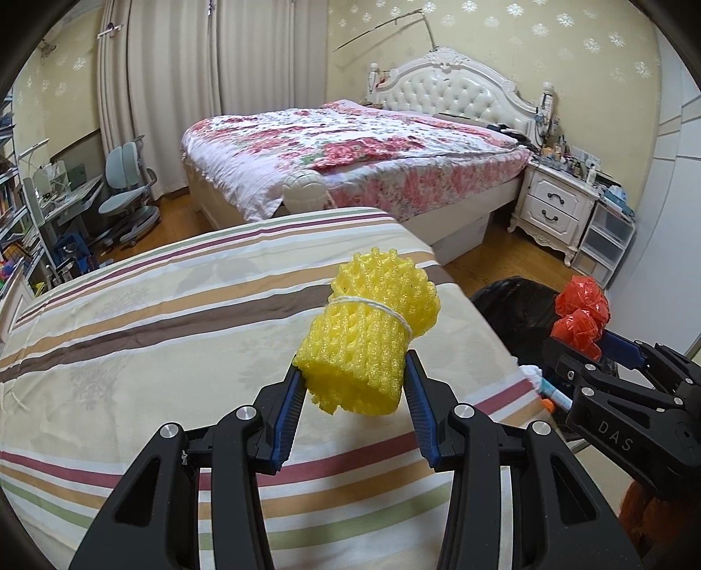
Of the two, pixel (x=136, y=338) and pixel (x=289, y=153), the farther is pixel (x=289, y=153).
Checking the striped bedsheet at pixel (x=184, y=316) against pixel (x=509, y=251), the farther from the camera turns out to be pixel (x=509, y=251).
In the real scene, pixel (x=524, y=444) and the striped bedsheet at pixel (x=184, y=316) are separated by 0.268 metres, point to point.
